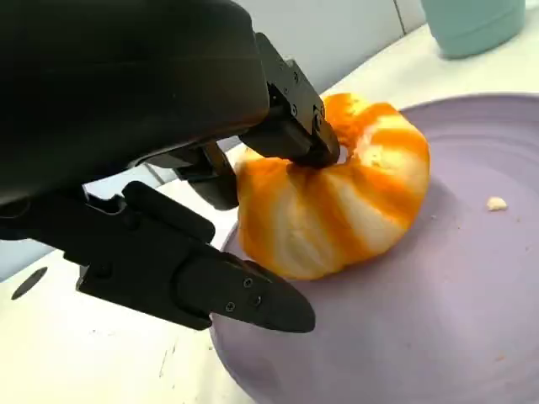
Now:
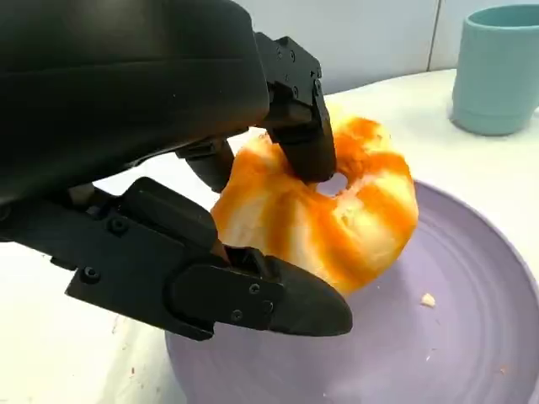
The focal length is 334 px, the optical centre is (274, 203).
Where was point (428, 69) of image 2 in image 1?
[405, 32]
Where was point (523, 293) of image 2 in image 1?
out of view
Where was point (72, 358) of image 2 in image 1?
out of view
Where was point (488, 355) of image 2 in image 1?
out of view
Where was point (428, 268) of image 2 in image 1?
[479, 176]
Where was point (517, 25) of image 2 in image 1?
out of view
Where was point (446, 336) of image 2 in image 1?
[534, 226]
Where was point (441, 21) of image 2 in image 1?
out of view
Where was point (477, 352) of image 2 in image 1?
out of view
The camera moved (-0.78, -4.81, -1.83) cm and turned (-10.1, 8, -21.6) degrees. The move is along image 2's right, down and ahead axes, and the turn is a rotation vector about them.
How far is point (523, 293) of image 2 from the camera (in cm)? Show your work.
Same point in image 1: out of view, so can't triangulate
Depth by eye: about 16.3 cm
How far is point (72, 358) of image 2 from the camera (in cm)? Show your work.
Same point in image 1: out of view, so can't triangulate
Depth by eye: about 19.3 cm
